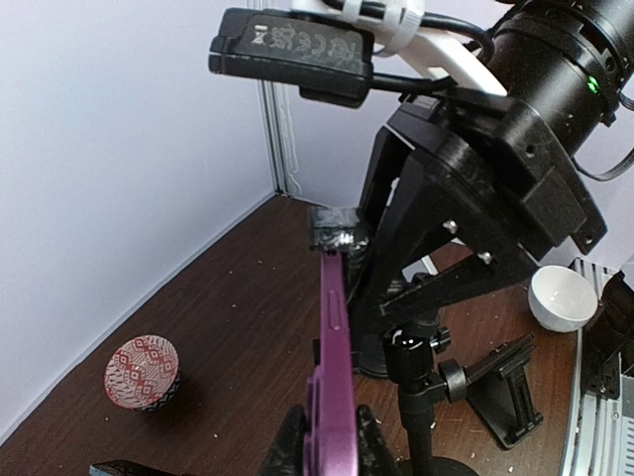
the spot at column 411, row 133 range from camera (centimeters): 11.0
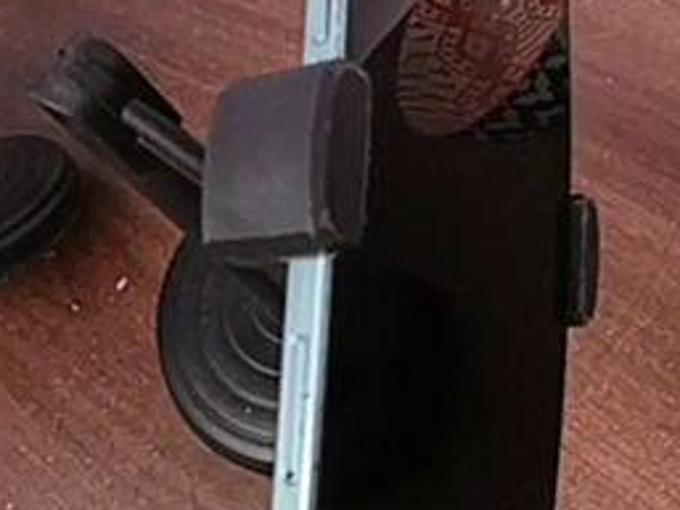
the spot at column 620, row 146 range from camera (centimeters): 28.9
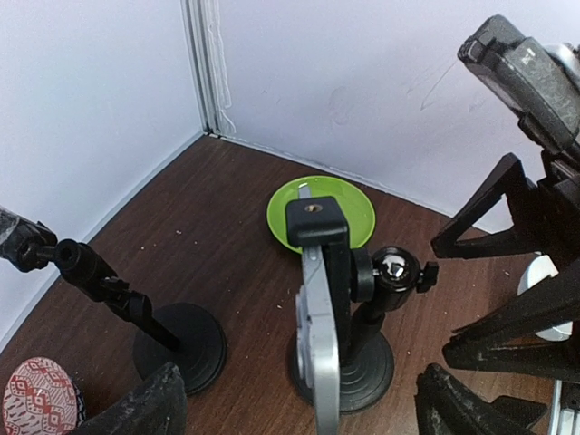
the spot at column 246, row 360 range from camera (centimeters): 31.0
